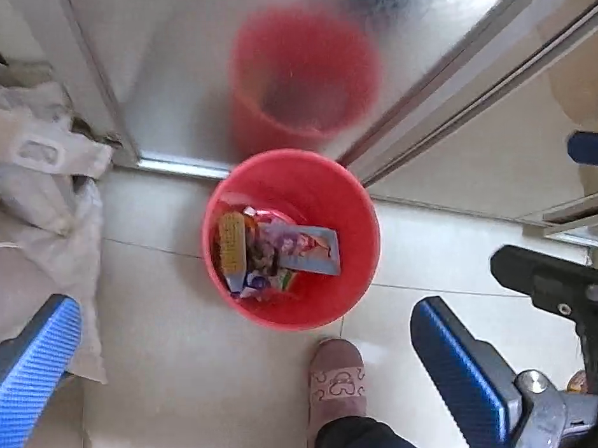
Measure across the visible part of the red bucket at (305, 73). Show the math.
Actual span ≈ 14.2 cm
Opposite edges: (230, 82), (380, 78)
Span in pixels = sqrt((380 - 230)^2 + (82 - 78)^2) = 150 px
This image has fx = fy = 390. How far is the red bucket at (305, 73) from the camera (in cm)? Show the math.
Distance = focal length * actual span / span in pixels = 390 * 14.2 / 150 = 36.9 cm
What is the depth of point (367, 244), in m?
0.464
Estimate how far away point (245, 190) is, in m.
0.580
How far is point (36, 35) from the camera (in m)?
0.280
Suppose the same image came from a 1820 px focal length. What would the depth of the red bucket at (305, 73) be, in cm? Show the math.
Distance = focal length * actual span / span in pixels = 1820 * 14.2 / 150 = 172.3 cm
